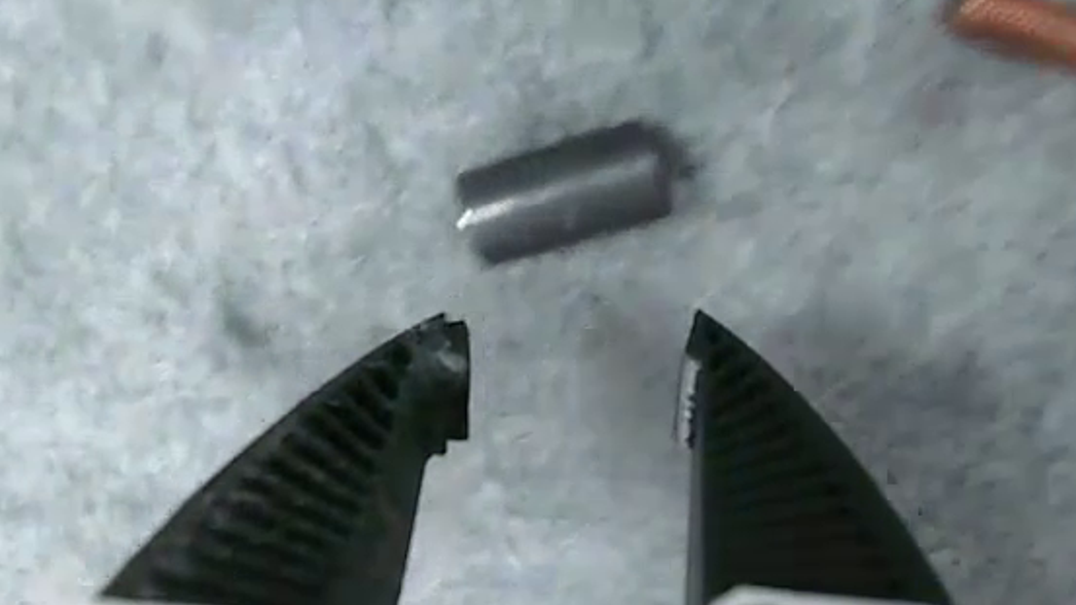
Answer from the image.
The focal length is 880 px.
Does the width of the short black sleeve @ (565,189) exceed 40 mm? True or false? False
The short black sleeve @ (565,189) — real length, in mm? About 44 mm
